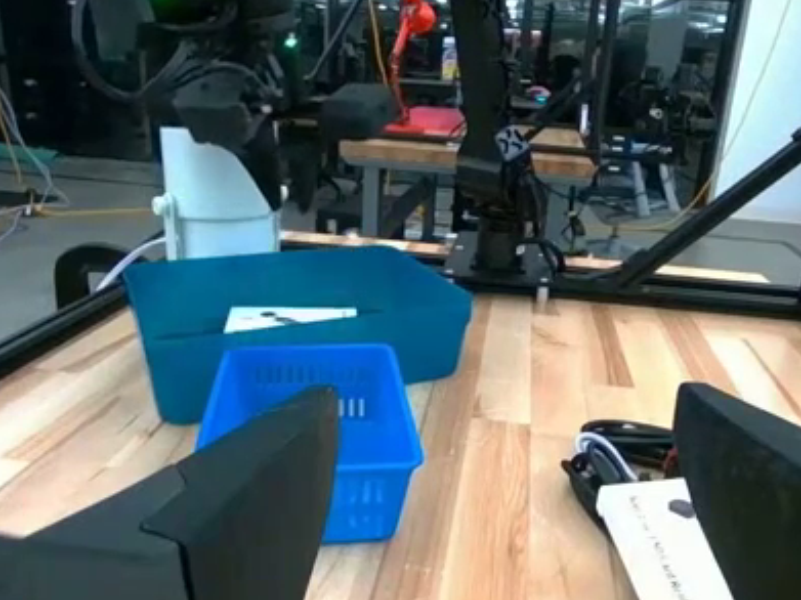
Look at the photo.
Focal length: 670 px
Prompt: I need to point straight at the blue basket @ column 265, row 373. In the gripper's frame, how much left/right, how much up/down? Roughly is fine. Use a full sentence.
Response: It's 14 centimetres left and 15 centimetres down in the gripper's frame.

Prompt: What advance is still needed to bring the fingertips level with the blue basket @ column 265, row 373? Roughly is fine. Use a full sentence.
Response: Counting only the direction the gripper points, the blue basket @ column 265, row 373 is ahead of the jaw tips by 31 centimetres.

